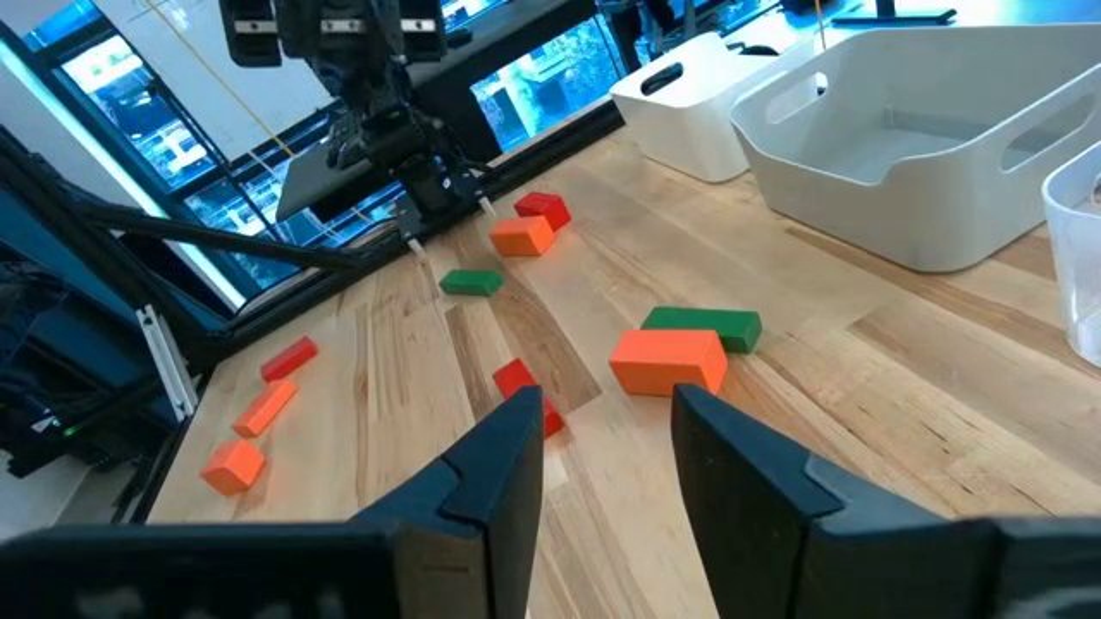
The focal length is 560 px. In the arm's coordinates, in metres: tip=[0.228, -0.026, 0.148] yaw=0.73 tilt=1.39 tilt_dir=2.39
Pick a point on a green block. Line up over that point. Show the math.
Green block: pixel (735, 325)
Where the gripper would land: below the image
Offset right in the image ≈ 0.039 m
Offset up in the image ≈ 0.201 m
Image right, in the arm's axes = (cos(yaw), sin(yaw)) = (cos(0.73), sin(0.73)) = (0.745, 0.667)
Image up, in the arm's axes = (-sin(yaw), cos(yaw)) = (-0.667, 0.745)
Move = offset right × image right + offset up × image up = 0.039 × (0.745, 0.667) + 0.201 × (-0.667, 0.745) = (-0.105, 0.176) m
New position = tip + move = (0.228, -0.026) + (-0.105, 0.176) = (0.123, 0.150) m
Distance to move = √((-0.105)² + 0.176²) = 0.205 m
Lined up to begin with (within 0.02 m)? 0.205 ≥ 0.02, so no
